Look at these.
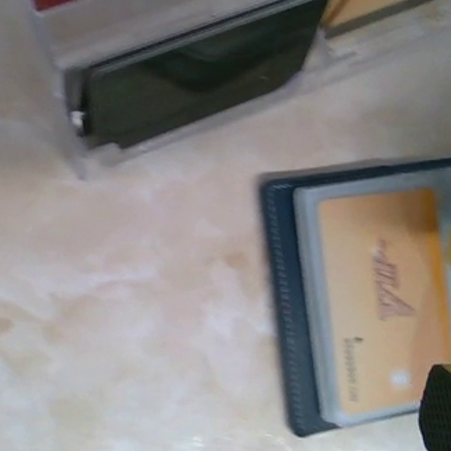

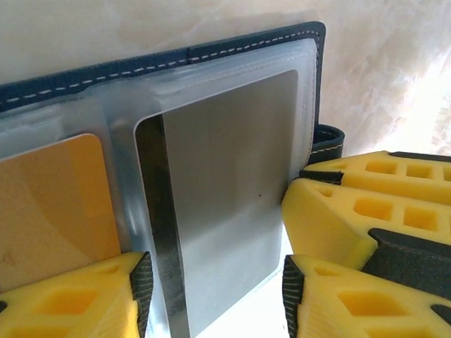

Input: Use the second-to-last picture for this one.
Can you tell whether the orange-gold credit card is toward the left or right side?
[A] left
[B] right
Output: [B] right
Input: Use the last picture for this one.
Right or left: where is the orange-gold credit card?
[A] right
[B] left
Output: [B] left
